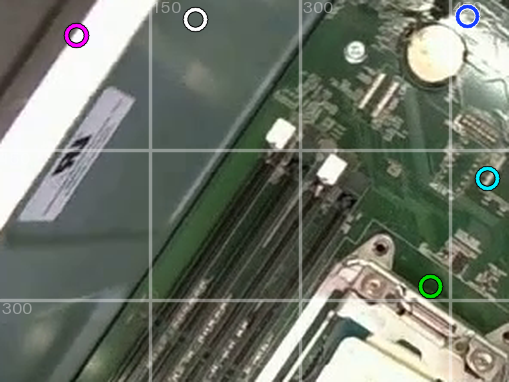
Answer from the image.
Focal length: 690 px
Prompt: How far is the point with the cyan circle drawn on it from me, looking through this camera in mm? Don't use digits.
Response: Two hundred thirty-four millimetres

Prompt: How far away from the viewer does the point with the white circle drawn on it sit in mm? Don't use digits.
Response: One hundred forty-eight millimetres

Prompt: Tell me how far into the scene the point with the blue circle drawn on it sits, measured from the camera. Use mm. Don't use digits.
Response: Two hundred thirty-eight millimetres

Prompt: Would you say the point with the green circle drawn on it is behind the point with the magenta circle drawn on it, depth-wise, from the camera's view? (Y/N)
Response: Y

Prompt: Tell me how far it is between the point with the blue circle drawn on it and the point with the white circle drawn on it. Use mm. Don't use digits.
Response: One hundred twenty-eight millimetres

